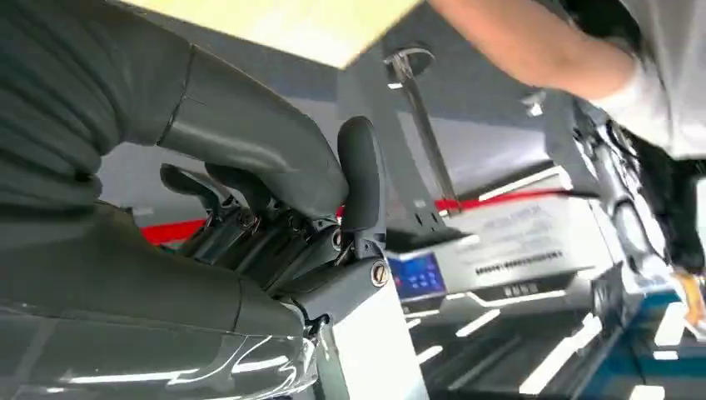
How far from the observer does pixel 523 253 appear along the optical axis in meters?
7.067

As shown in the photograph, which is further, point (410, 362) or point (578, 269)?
point (578, 269)

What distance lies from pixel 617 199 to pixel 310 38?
1.603 meters

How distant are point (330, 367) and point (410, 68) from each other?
263.0 cm

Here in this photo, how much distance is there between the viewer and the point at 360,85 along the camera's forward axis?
1411 millimetres

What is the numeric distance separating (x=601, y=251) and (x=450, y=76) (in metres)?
5.693

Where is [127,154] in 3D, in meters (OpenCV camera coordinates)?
(-1.321, -0.283, 2.096)

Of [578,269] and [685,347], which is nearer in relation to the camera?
[685,347]

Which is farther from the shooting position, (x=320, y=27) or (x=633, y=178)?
(x=633, y=178)

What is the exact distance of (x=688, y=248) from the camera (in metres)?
1.431

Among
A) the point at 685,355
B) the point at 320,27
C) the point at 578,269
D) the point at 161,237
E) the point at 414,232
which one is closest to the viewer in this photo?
the point at 320,27

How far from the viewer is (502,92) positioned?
2.811 m

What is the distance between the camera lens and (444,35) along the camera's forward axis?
6.106 ft

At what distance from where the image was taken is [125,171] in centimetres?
227.2

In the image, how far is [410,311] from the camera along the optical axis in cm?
864.8

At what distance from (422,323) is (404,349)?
5.280 m

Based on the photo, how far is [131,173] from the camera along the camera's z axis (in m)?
2.329

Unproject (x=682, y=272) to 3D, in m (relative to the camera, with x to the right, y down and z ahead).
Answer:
(1.357, 0.289, 1.473)

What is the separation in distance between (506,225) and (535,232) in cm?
55.5

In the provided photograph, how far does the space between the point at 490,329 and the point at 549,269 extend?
5.364 feet

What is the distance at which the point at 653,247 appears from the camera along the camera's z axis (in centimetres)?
145.5

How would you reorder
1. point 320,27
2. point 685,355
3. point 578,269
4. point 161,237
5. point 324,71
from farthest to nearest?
point 578,269
point 685,355
point 324,71
point 161,237
point 320,27

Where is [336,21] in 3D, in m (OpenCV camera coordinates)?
(-0.020, -0.218, 0.431)
